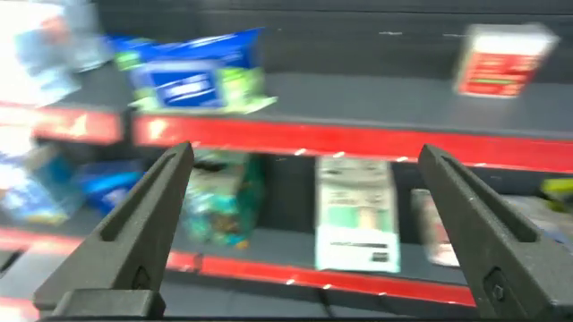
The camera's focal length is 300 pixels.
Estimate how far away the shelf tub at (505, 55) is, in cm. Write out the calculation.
Actual span ≈ 9.6 cm
Edge pixels: (505, 24), (505, 97)
Span in pixels = 97 − 24 = 73 px
Depth = focal length × actual span ÷ span in pixels = 300 × 9.6 ÷ 73 = 39.5 cm
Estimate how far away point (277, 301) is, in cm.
104.1
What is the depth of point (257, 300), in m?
1.05
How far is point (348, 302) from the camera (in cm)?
96.4
